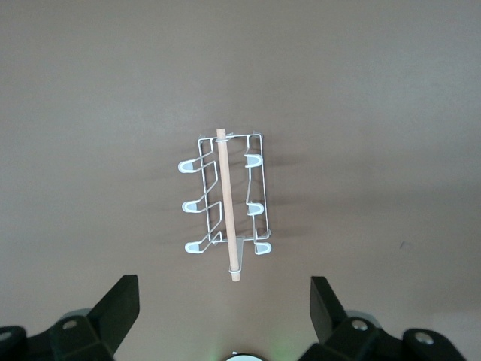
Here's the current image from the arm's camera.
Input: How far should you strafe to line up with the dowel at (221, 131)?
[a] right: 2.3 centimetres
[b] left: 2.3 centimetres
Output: b
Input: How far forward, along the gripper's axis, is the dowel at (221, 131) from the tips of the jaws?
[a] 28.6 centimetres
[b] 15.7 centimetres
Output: a
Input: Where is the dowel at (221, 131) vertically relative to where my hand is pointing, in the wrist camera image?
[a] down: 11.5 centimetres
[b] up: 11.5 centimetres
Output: b
